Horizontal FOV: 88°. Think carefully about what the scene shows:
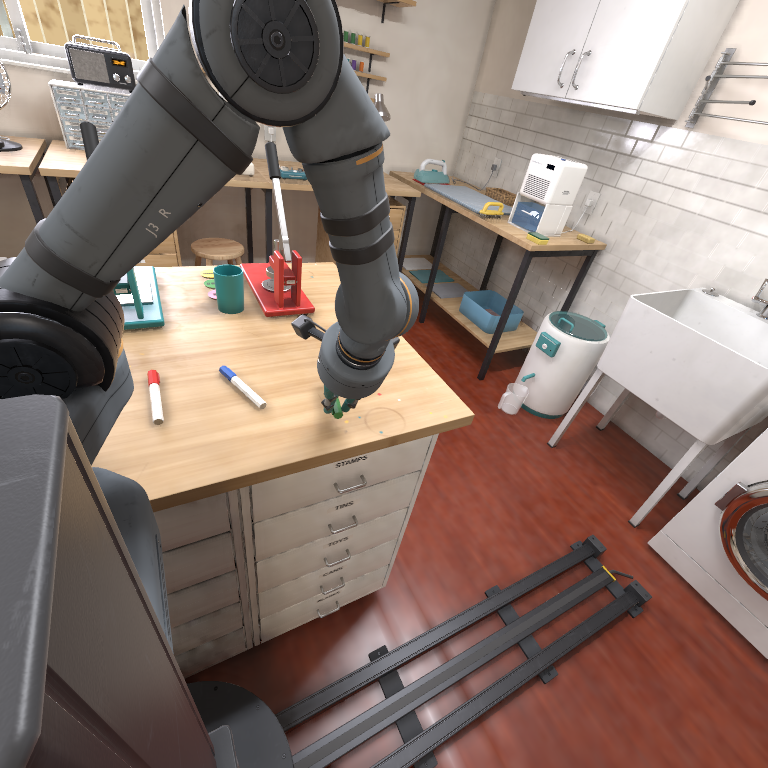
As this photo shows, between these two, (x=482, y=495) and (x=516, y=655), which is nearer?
(x=516, y=655)

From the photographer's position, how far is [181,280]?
3.499ft

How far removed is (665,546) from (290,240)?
284.0 cm

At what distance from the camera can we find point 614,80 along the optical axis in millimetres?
1731

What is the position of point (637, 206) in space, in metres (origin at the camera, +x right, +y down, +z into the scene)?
(1.311, -0.918, 2.034)

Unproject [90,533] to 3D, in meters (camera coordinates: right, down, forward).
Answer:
(-0.082, 0.042, 0.109)

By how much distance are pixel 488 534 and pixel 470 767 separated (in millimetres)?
718

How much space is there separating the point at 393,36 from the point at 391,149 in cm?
61.3

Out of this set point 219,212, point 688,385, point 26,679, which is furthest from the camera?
point 219,212

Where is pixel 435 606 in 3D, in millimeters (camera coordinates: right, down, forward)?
(176, 759, 1341)

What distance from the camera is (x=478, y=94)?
2824 mm

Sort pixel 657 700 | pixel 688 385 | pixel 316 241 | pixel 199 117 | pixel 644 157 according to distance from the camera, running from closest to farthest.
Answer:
1. pixel 199 117
2. pixel 657 700
3. pixel 688 385
4. pixel 644 157
5. pixel 316 241

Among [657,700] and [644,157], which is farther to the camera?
[644,157]

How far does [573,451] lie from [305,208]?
236.7 centimetres

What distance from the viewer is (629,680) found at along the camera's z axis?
1.259 meters

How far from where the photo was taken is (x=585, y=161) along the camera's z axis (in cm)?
223.1

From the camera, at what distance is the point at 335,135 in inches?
11.41

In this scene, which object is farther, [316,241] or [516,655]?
[316,241]

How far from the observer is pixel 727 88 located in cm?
165.8

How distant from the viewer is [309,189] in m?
2.165

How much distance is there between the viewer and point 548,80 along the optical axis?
1999 mm

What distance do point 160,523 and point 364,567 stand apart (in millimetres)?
649

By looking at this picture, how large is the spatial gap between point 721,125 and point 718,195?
0.285 m
